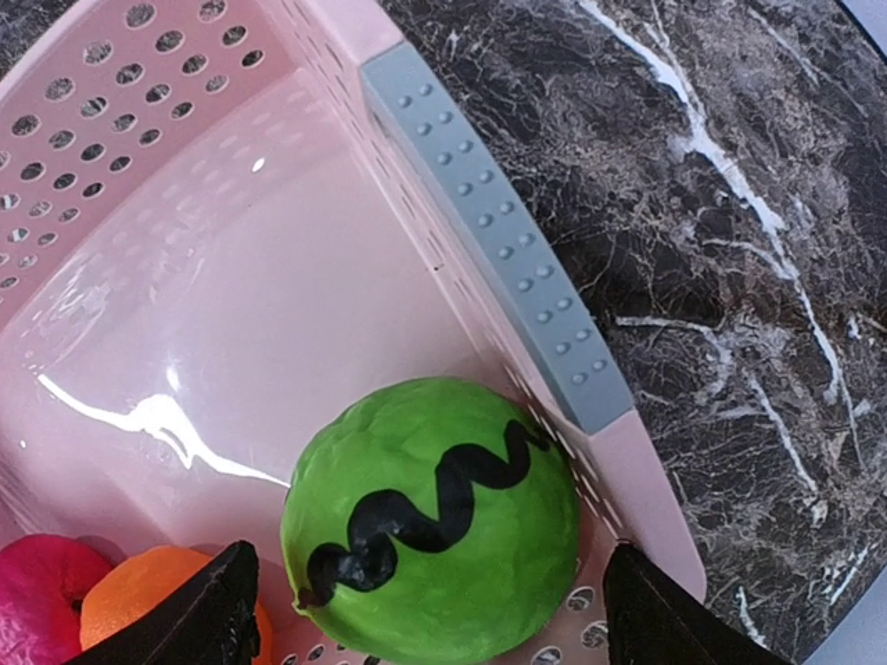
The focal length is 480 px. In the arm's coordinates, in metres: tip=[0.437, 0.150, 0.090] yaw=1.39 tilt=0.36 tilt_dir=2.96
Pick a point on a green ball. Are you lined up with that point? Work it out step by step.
Green ball: at (430, 529)
Going straight down, the gripper lands at: (432, 574)
Offset right in the image ≈ -0.001 m
Offset up in the image ≈ 0.014 m
Image right, in the arm's axes = (cos(yaw), sin(yaw)) = (cos(1.39), sin(1.39)) = (0.180, 0.984)
Image up, in the arm's axes = (-sin(yaw), cos(yaw)) = (-0.984, 0.180)
Move = offset right × image right + offset up × image up = -0.001 × (0.180, 0.984) + 0.014 × (-0.984, 0.180) = (-0.014, 0.002) m
Goal = tip + move = (0.437, 0.150) + (-0.014, 0.002) = (0.423, 0.152) m
Length of the move = √((-0.014)² + 0.002²) = 0.014 m
Lined up (within 0.02 m)? 0.014 < 0.02, so yes
